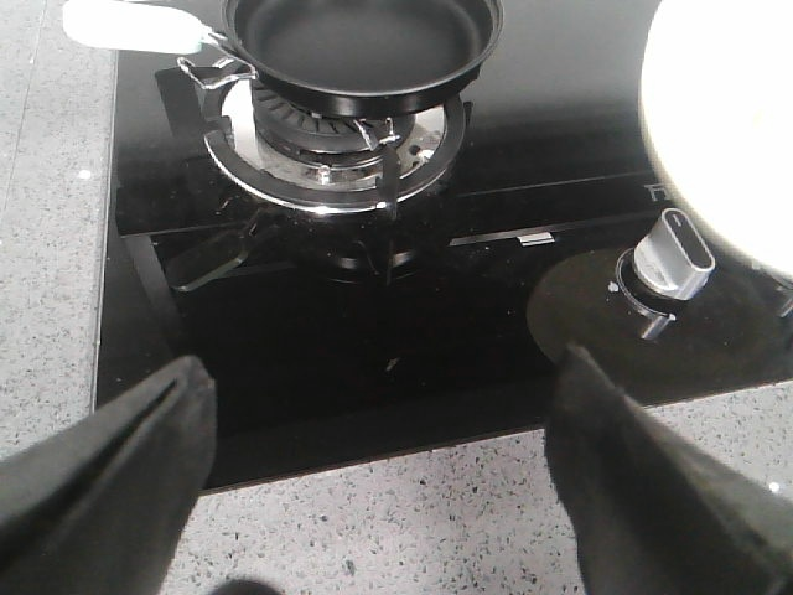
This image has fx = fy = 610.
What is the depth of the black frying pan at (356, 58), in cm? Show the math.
Real span ≈ 12.9 cm
Opposite edges: (245, 58), (485, 58)
Apparent span = 485 − 245 = 240 px
Depth = focal length × real span / apparent span = 610 × 12.9 / 240 = 32.8 cm
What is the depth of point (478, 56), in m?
0.337
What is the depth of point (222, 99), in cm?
40.4
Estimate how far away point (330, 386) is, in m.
0.308
